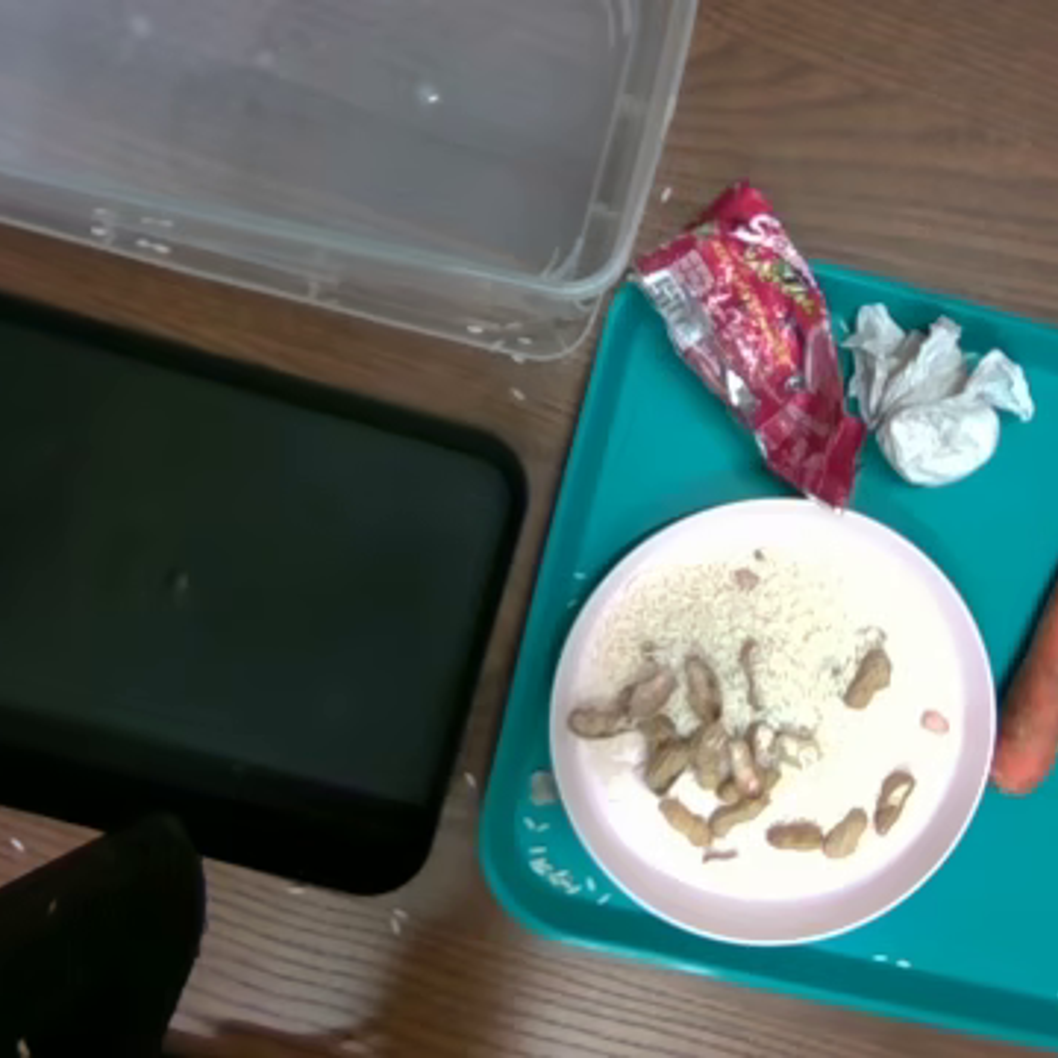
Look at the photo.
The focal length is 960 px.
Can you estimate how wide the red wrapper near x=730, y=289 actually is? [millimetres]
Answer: about 55 mm
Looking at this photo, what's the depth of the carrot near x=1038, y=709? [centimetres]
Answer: about 39.7 cm
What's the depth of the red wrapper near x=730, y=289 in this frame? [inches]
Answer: about 15.1 in
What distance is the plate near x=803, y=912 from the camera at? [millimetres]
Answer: about 405 mm
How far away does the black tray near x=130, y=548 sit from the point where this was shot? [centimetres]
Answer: about 39.4 cm
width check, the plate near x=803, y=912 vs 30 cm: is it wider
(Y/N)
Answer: N
